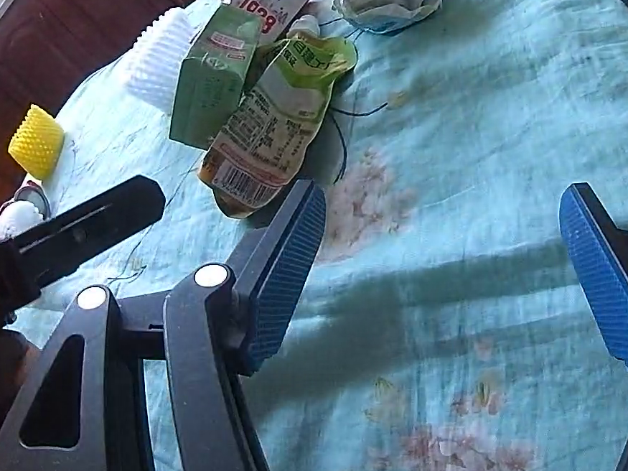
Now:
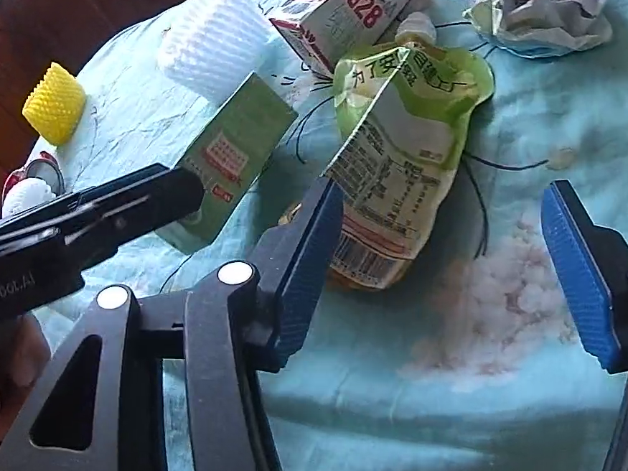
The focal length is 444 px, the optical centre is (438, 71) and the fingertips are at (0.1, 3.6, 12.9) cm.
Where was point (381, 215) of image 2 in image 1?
[269, 158]
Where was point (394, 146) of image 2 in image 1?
[278, 109]
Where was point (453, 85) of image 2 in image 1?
[328, 64]
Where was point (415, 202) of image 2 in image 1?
[294, 148]
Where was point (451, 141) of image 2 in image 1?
[322, 102]
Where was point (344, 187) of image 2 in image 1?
[239, 136]
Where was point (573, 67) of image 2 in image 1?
[413, 35]
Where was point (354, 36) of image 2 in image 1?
[256, 41]
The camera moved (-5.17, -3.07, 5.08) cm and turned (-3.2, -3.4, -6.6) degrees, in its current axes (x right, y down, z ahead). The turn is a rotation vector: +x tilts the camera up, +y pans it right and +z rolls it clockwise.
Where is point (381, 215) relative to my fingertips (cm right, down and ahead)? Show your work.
Same point in image 1: (269, 158)
Lens distortion: small
With the camera's turn undone = (269, 158) rotated by (3.2, 3.4, 6.6) degrees = (293, 113)
Shift in y = 113 - 215 = -102 px
Pixels from centre = 113 - 71 = 42 px
Depth = (focal length × move down - pixels from centre × move ahead) / shift = (444 × (-3.07) - 42 × 5.08) / (-102) = (-1363.08 - 213.36) / (-102) = -1576.44 / (-102) = 15.5 cm
Right of the camera ≈ -2.1 cm
Down from the camera ≈ 5.2 cm
From the fingertips = (right, down, depth) - fingertips = (-2.1, 5.2, 15.5) - (0.1, 3.6, 12.9) = (-2.2, 1.6, 2.6) cm
Would the fingertips close on that exact spot? no
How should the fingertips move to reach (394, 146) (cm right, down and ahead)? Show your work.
Same point in image 1: (278, 109)
Lens distortion: too large to triangulate
Depth by eye ≈ 16.2 cm
Right of the camera = (x - centre x) × depth / focal length = (394 - 438) × 16.2 / 444 = -1.6 cm
Down from the camera = (y - centre y) × depth / focal length = (146 - 71) × 16.2 / 444 = 2.7 cm
From the fingertips = (right, down, depth) - fingertips = (-1.6, 2.7, 16.2) - (0.1, 3.6, 12.9) = (-1.7, -0.9, 3.3) cm
Would the fingertips close on that exact spot? no
